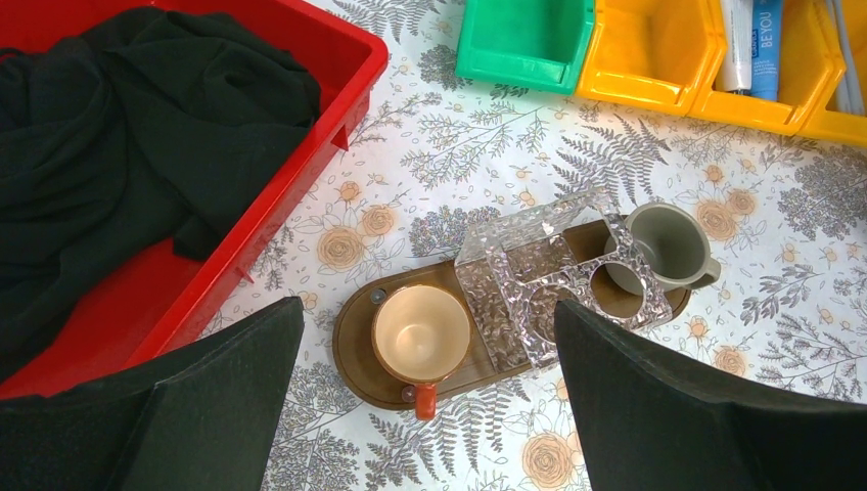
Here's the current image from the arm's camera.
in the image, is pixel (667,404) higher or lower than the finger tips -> Pixel (667,404) is lower in the image.
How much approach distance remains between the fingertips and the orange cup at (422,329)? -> Looks like 2.4in.
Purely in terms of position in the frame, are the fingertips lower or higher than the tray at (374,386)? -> The fingertips are higher in the frame.
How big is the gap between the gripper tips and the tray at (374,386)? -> approx 7.3in
